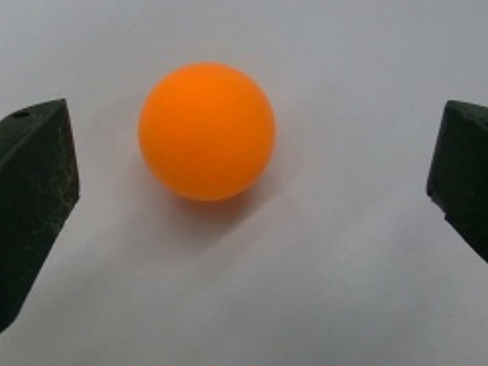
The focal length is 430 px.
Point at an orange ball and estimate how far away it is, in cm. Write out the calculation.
Location: (207, 121)
Edges: (158, 83), (254, 179)
Size in pixels = sqrt((254 - 158)^2 + (179 - 83)^2) = 136 px
Physical size: about 3.7 cm
Depth = focal length * physical size / size in pixels = 430 * 3.7 / 136 = 11.7 cm
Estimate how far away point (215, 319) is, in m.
0.12
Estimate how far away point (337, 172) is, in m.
0.14
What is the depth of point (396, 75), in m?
0.16
